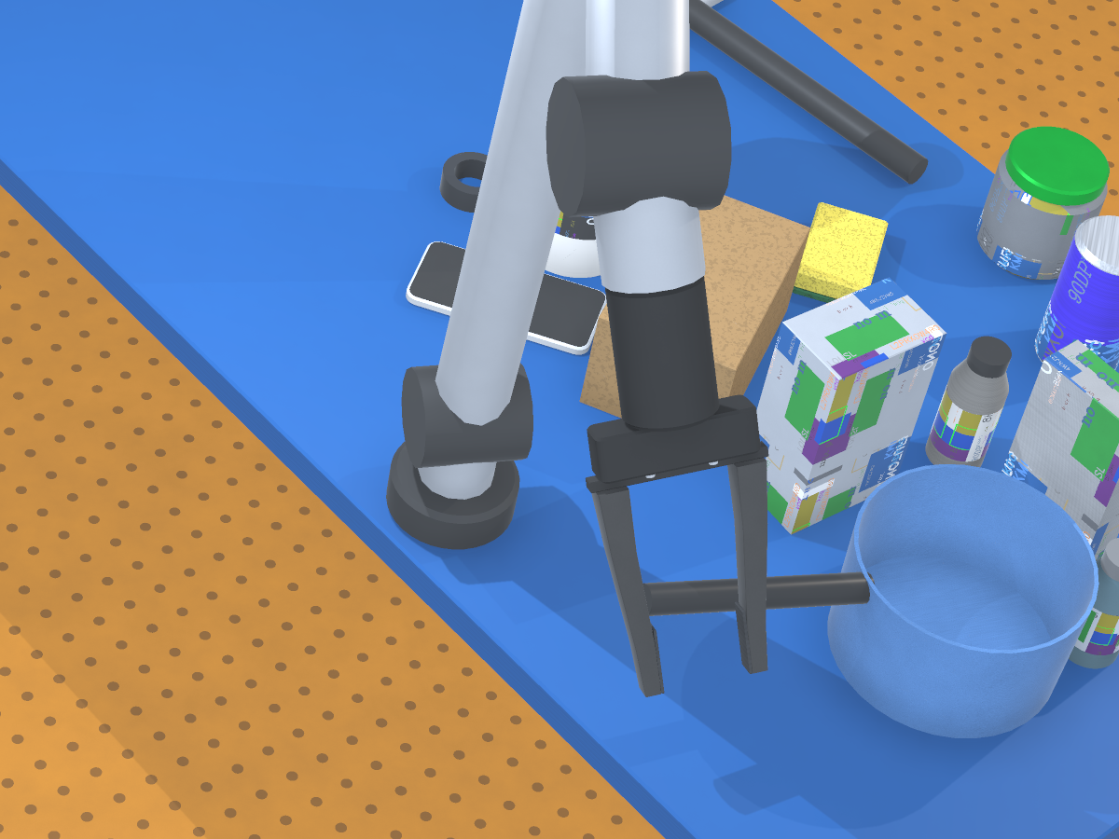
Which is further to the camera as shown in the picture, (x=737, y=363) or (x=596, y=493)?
(x=737, y=363)

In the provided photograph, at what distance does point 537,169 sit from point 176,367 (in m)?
1.256

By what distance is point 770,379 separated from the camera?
82.35 inches

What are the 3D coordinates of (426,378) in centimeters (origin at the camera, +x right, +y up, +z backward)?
(-9.0, 2.7, -201.2)

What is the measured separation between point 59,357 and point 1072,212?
1130 mm

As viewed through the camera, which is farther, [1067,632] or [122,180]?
[122,180]

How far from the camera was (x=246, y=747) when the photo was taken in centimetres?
269.0

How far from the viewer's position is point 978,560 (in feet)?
7.003

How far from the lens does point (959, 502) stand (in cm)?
210.1

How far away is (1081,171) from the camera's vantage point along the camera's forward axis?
2325 millimetres

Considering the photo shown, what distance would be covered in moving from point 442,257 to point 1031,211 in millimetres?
461

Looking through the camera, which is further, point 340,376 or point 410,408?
point 340,376

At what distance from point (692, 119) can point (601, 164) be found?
52 mm

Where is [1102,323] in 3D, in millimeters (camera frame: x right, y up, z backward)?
(410, 73, -2246)

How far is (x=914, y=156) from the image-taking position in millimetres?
2417

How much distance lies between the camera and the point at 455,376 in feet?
6.490

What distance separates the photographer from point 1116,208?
3409mm
